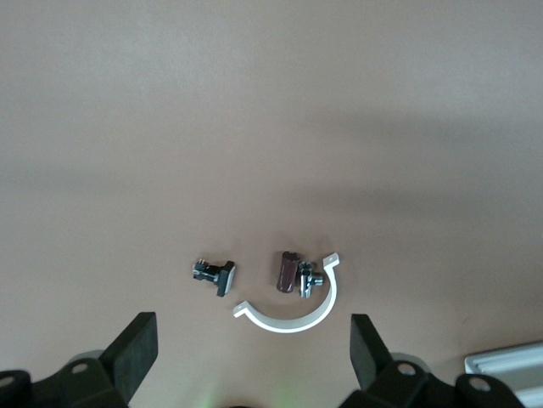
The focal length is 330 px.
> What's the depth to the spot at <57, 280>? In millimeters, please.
Approximately 554 millimeters.
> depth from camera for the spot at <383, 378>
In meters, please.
The camera is 0.104 meters from the spot at <383, 378>.
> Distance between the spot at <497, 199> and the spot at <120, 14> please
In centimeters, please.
Close to 59.2 centimeters.
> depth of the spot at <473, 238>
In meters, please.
It's roughly 0.518 meters from the lens.
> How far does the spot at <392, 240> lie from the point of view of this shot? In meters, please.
About 0.520 meters.
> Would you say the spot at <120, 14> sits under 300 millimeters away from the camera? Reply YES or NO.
NO
